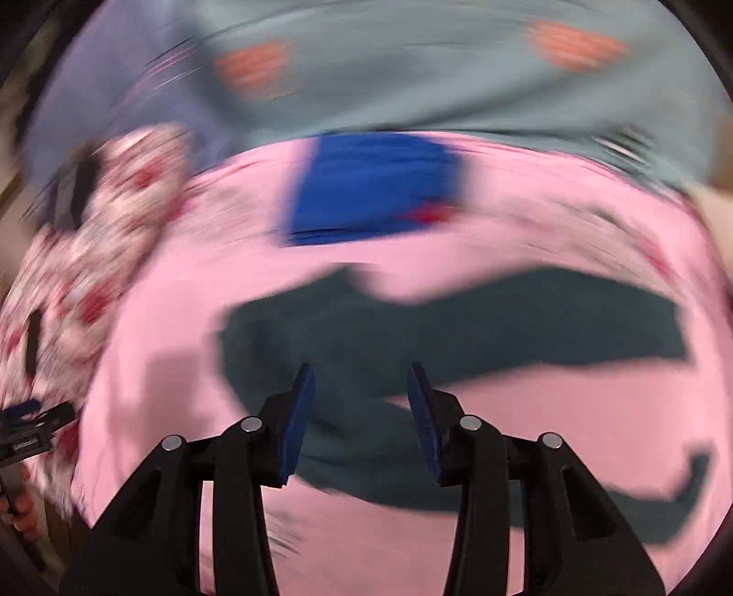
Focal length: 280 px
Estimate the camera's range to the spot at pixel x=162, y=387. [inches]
~10.1 inches.
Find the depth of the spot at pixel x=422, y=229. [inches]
~12.8 inches.
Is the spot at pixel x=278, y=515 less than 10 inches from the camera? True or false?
True.
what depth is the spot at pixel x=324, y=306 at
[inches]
~9.8 inches.
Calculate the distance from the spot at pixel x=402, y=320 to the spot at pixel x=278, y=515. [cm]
~20.1 centimetres.
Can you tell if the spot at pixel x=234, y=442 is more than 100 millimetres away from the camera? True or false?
False.
